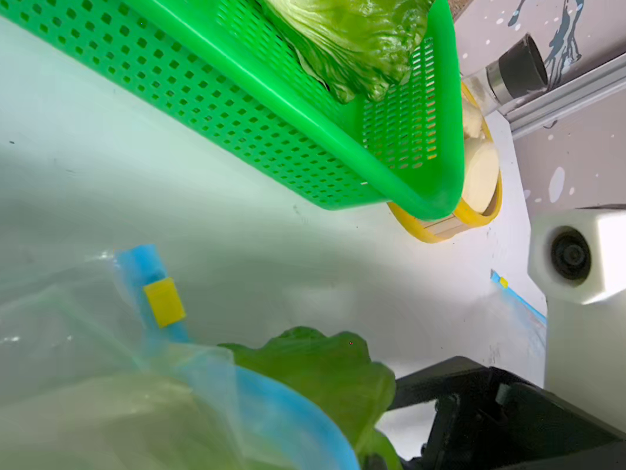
Operator: What's the range from the camera to point (x=471, y=197)?
(1) 791 mm
(2) 376 mm
(3) 178 mm
Robot: (2)
Operator: Length of the straight line joining point (x=471, y=197) and point (x=566, y=266)?
(1) 651 mm
(2) 397 mm
(3) 242 mm
Robot: (3)
Operator: which is nearer, point (x=136, y=67) or point (x=566, y=266)
(1) point (x=566, y=266)
(2) point (x=136, y=67)
Robot: (1)
Operator: If I'm looking through this camera, how far away is point (x=415, y=66)?
(1) 169 mm
(2) 778 mm
(3) 79 mm
(4) 363 mm
Robot: (4)
Operator: Let me know the depth of point (x=445, y=312).
(1) 207 mm
(2) 406 mm
Robot: (2)
Operator: What's the camera's distance to point (x=457, y=128)?
(1) 475 mm
(2) 199 mm
(3) 308 mm
Robot: (3)
